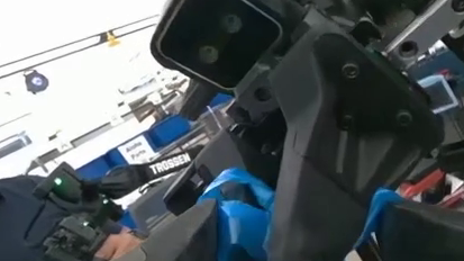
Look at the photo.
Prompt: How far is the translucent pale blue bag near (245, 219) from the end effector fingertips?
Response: roughly 1.5 cm

